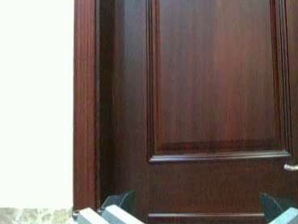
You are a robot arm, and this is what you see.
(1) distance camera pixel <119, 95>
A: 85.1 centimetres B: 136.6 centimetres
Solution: A
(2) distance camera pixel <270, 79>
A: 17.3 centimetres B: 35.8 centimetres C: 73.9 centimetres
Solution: C
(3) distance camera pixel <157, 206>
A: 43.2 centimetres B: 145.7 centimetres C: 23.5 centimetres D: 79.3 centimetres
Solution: D
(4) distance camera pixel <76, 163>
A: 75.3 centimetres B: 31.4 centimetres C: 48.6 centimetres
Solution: A
